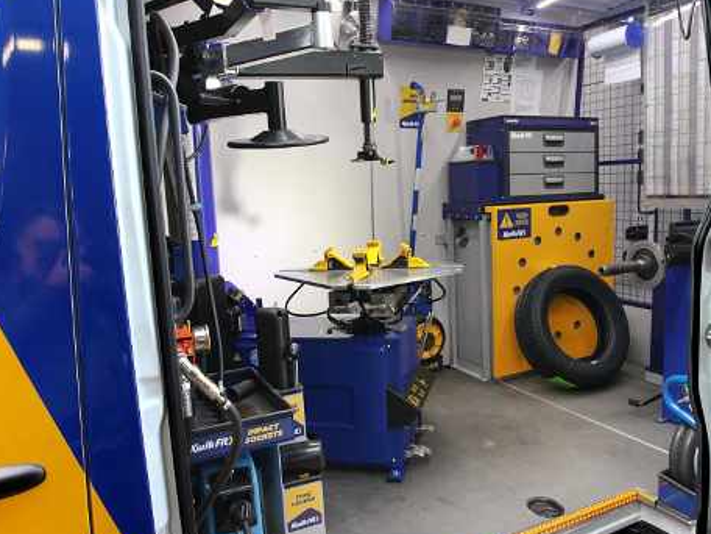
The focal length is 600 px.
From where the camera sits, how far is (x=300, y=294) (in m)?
4.32

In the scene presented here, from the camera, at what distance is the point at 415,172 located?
180 inches

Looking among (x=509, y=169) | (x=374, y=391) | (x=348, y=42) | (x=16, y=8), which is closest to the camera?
(x=16, y=8)

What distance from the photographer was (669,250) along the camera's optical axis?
3.17 m

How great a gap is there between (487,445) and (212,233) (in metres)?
1.96

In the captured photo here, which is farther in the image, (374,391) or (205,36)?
(374,391)

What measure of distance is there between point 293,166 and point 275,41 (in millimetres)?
2443

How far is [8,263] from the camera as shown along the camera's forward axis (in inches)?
30.5

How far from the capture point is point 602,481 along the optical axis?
8.93ft

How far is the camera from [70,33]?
800 millimetres

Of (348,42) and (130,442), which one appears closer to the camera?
(130,442)

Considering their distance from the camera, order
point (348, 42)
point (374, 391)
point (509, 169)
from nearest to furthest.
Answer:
point (348, 42) < point (374, 391) < point (509, 169)

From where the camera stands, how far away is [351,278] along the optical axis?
9.41 ft

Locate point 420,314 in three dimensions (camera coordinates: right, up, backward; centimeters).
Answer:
(43, -31, -386)

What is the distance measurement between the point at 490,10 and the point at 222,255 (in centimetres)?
273

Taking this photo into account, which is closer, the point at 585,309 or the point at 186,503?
the point at 186,503

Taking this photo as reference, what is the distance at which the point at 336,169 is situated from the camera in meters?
4.33

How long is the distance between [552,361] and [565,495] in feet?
4.32

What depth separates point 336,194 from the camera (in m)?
4.35

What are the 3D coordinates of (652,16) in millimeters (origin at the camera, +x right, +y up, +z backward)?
(1824, 1531, -3591)

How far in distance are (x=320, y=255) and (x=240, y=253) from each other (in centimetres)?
59

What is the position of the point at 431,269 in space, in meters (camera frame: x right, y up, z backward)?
(0.39, -0.01, -3.05)

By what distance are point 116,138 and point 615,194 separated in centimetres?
452
